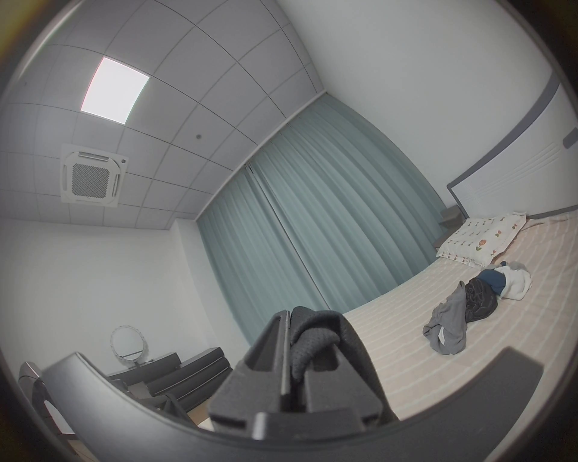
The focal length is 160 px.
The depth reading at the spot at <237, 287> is 2.3m.
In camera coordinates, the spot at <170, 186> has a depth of 2.0m.
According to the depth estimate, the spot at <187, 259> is 2.4m from the camera.
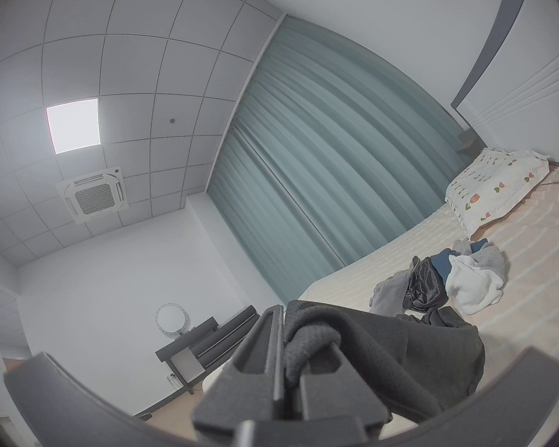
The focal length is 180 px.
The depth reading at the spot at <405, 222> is 1.4m.
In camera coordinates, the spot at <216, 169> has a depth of 3.0m.
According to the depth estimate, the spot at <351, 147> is 1.5m from the camera.
